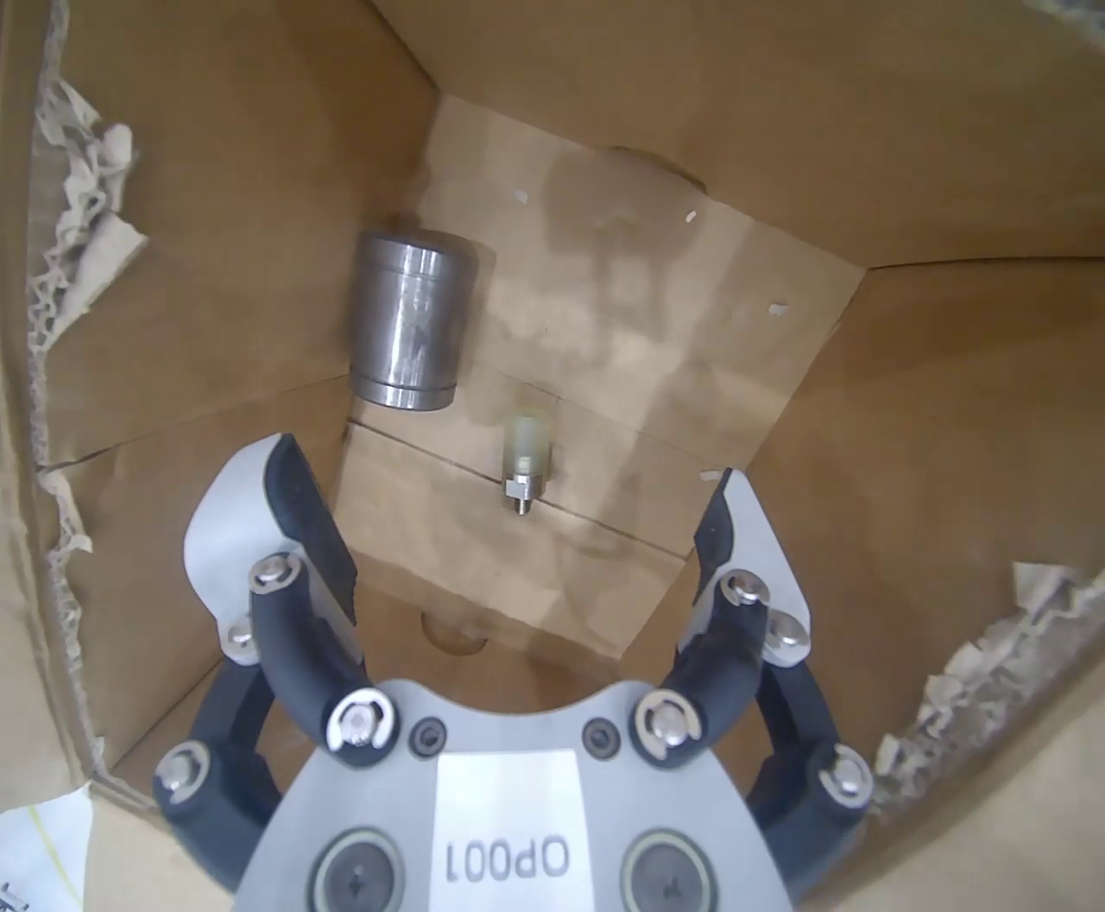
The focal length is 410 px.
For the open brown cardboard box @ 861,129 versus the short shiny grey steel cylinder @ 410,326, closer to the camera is the open brown cardboard box.
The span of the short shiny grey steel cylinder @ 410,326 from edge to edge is 5.2cm.
